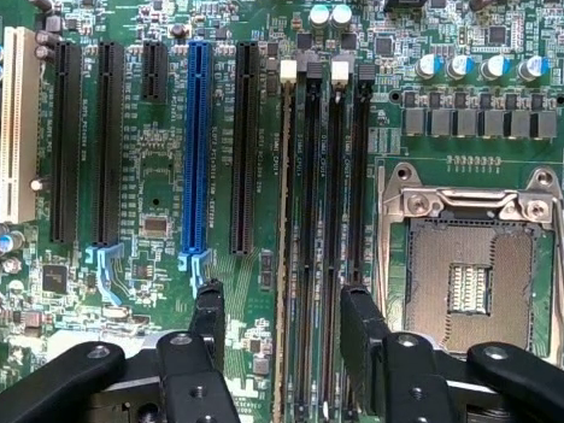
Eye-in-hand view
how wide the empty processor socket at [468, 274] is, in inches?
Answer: 1.9 in
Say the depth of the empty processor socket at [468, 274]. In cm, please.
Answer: 19.6 cm
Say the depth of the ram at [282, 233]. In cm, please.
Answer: 20.4 cm
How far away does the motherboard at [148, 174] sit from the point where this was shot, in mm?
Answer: 214 mm
